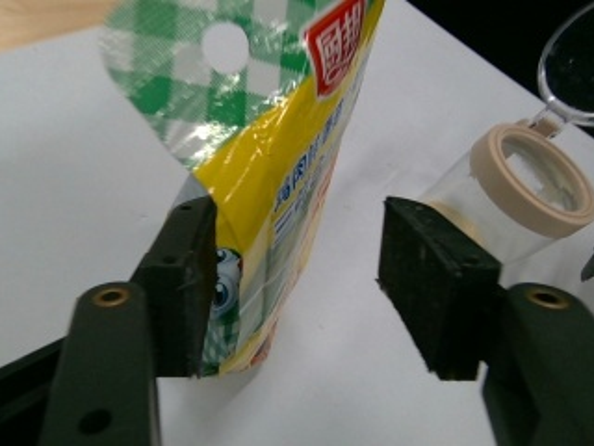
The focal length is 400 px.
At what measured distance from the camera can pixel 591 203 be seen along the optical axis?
0.862 ft

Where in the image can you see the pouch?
(284, 168)

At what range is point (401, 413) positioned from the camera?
23.7 centimetres

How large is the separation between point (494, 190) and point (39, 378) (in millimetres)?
247

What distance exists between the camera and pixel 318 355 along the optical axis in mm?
236

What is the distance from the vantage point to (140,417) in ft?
0.15

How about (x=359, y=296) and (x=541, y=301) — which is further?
(x=359, y=296)

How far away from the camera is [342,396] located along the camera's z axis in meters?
0.23

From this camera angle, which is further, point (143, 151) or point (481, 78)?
point (481, 78)

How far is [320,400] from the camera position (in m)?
0.22

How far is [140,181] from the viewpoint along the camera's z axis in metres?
0.25

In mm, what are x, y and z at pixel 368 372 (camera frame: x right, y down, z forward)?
(42, 89, 243)

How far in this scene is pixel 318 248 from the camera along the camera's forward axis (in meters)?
0.28

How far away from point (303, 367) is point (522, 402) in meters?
0.17

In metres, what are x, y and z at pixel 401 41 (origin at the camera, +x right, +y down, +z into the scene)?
(0.125, -0.218, 0.496)

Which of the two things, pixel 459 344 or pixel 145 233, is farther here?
pixel 145 233

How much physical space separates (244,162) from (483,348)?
0.07 meters

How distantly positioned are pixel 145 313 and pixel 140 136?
23.4 cm
